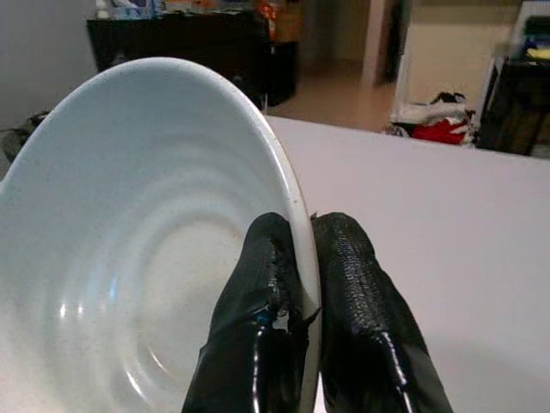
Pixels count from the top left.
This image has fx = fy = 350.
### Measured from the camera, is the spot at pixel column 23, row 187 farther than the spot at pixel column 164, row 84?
yes

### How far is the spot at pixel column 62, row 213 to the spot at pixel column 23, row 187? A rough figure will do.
2 cm

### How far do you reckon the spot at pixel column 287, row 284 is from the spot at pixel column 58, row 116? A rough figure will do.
12 cm

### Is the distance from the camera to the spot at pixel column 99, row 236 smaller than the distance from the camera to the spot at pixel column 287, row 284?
no

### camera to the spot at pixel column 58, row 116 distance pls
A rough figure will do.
14 cm

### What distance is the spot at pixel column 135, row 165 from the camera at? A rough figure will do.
15 cm

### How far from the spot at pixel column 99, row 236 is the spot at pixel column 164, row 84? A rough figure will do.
8 cm

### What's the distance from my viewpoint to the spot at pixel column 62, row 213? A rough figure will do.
15 cm

